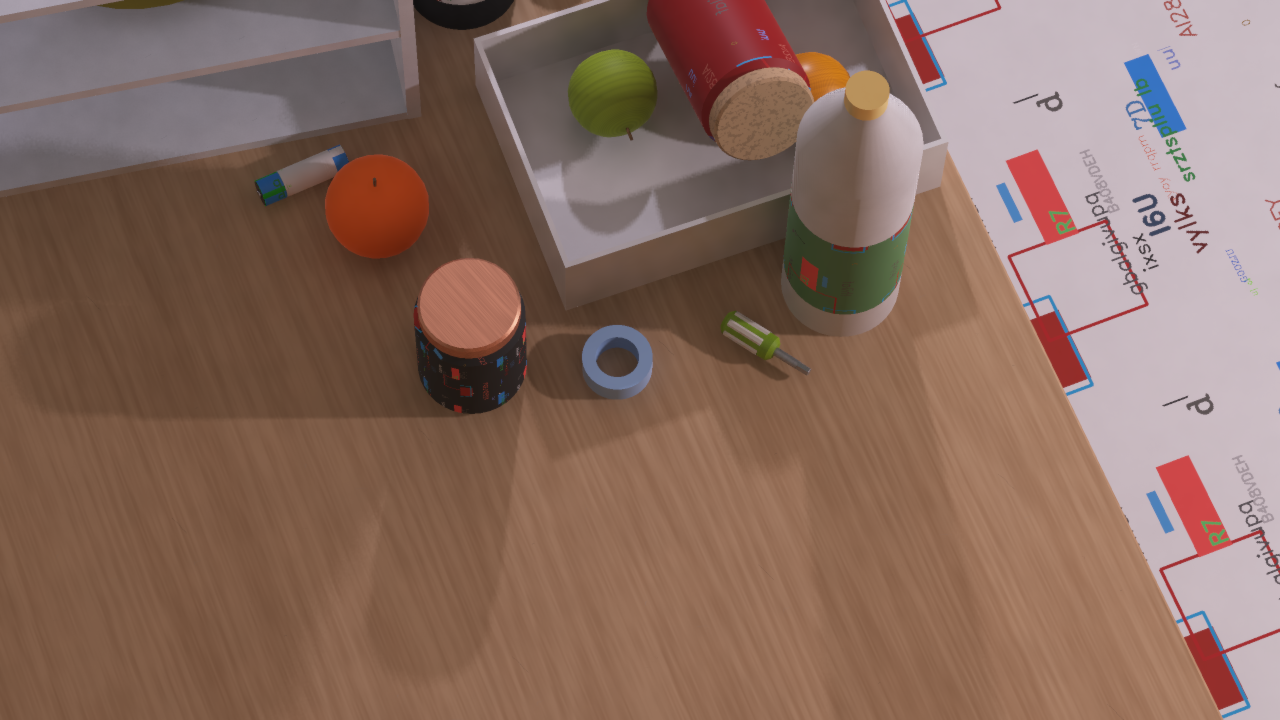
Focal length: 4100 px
**Question:** I'd like the distance from the camera to the screwdriver @ (757, 340). Report lengths in feet. Digits only.
**Answer:** 9.9

**Question:** The battery @ (301, 175) to the point at (1276, 207), how far? Report lengths in feet. Digits only.
**Answer:** 3.6

**Question:** Of the point at (1276, 207) and the point at (671, 263), which has the smaller depth?
**Answer:** point at (671, 263)

**Question:** what is distance of the battery @ (301, 175) to the camera
Report lengths in feet. Digits only.
**Answer:** 10.0

**Question:** Tell me how far into the scene the point at (673, 201) sits, measured from the camera. Report lengths in feet. Digits only.
**Answer:** 10.1

**Question:** Would you say the point at (894, 41) lies more than 5 ft from where the camera is?
**Answer:** Yes.

**Question:** What's the distance to the point at (985, 217) from the camera position? Report lengths in feet. Digits only.
**Answer:** 12.3

